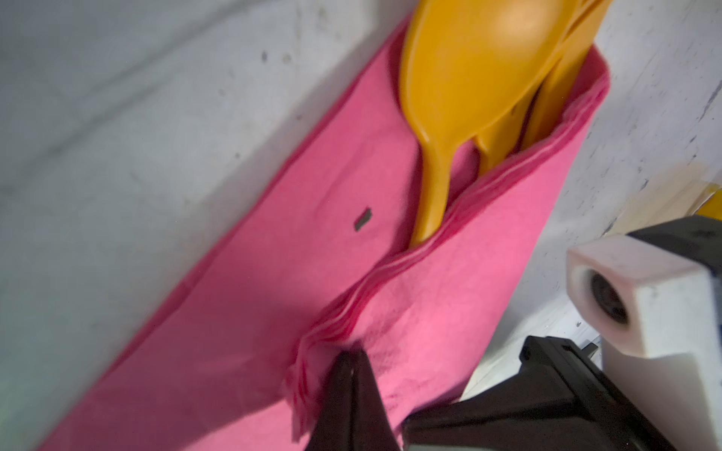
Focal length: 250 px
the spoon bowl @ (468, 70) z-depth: 5.9 cm.
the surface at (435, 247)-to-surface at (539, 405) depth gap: 3.5 cm.
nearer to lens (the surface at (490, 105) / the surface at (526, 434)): The surface at (490, 105).
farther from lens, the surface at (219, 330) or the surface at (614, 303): The surface at (614, 303).
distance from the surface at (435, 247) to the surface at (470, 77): 4.5 cm.
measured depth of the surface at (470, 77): 6.0 cm.
